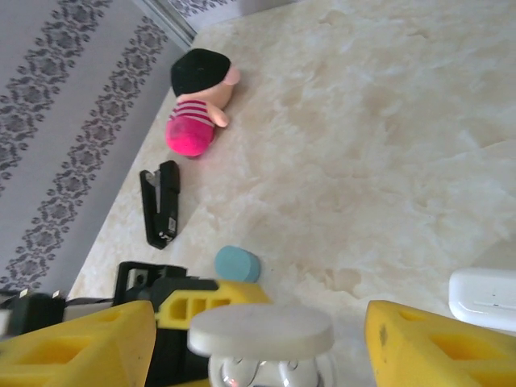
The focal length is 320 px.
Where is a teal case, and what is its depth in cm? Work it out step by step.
Position in the image: (238, 264)
Opposite edges: (214, 260), (261, 269)
Span in the image = √((261 - 214)² + (269 - 260)²) = 48 px
Real span ≈ 6.2 cm
Distance = focal length · real span / span in the image = 320 · 6.2 / 48 = 41.3 cm
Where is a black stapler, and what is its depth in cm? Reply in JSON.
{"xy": [160, 201], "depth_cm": 51.3}
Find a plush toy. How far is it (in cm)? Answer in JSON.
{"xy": [197, 101], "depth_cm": 50.8}
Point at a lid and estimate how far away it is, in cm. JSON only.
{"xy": [262, 330], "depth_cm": 11.4}
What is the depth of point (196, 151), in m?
0.515
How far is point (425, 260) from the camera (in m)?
0.288
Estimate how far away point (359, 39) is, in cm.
43.6
